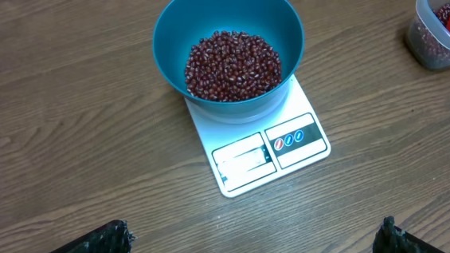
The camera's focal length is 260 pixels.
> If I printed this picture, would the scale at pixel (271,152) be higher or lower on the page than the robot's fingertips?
Higher
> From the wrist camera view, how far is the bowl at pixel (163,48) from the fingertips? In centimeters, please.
26.8 cm
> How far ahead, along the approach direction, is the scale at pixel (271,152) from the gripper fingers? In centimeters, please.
22.1 cm
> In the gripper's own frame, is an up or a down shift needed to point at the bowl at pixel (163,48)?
Up
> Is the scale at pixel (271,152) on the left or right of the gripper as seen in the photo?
Right
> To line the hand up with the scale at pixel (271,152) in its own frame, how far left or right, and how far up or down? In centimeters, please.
Right: 2.0 cm and down: 8.1 cm
